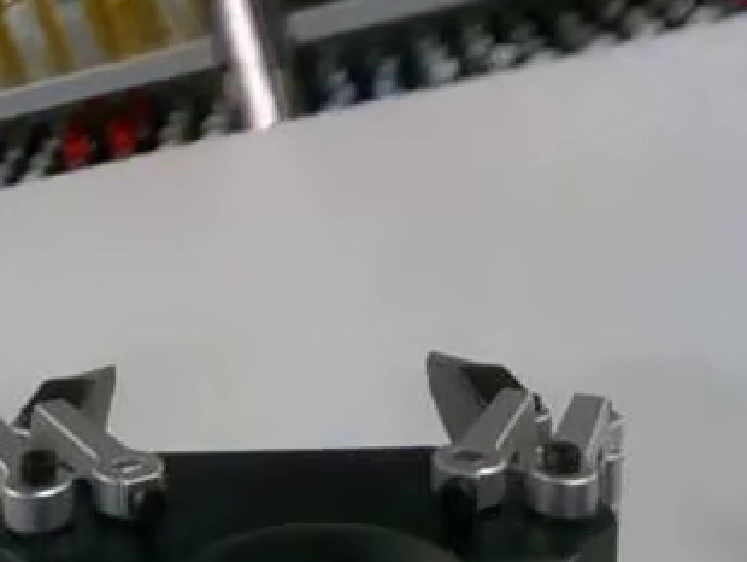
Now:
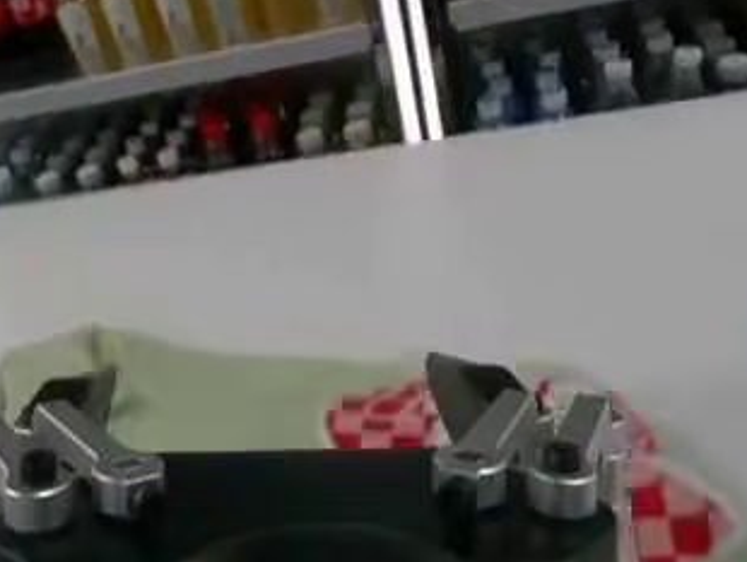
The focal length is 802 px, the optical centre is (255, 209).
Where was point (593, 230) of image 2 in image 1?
[382, 193]
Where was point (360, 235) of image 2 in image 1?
[188, 216]
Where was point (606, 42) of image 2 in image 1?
[433, 47]
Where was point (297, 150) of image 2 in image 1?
hidden
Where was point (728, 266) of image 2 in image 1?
[484, 211]
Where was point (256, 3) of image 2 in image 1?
[107, 25]
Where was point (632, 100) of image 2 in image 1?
hidden
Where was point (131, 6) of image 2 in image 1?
out of view
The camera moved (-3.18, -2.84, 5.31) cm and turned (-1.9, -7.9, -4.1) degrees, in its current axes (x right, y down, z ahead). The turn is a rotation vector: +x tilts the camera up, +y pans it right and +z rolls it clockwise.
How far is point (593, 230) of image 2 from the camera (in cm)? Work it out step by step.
In image 1: (382, 193)
Lens distortion: small
Without the rotation = (382, 193) rotated by (1.9, 7.9, 4.1) degrees = (501, 179)
Disparity in x = 501 - 593 = -92 px
Pixels from centre = 501 - 255 = 246 px
Depth = (focal length * move right - pixels from centre * move ahead) / disparity = (802 * (-3.18) - 246 * 5.31) / (-92) = (-2550.36 - 1306.26) / (-92) = -3856.62 / (-92) = 41.9 cm
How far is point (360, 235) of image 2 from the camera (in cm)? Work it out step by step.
In image 1: (188, 216)
Lens distortion: small
Without the rotation = (188, 216) rotated by (1.9, 7.9, 4.1) degrees = (299, 189)
Disparity in x = 299 - 360 = -61 px
Pixels from centre = 299 - 255 = 44 px
Depth = (focal length * move right - pixels from centre * move ahead) / disparity = (802 * (-3.18) - 44 * 5.31) / (-61) = (-2550.36 - 233.64) / (-61) = -2784 / (-61) = 45.6 cm
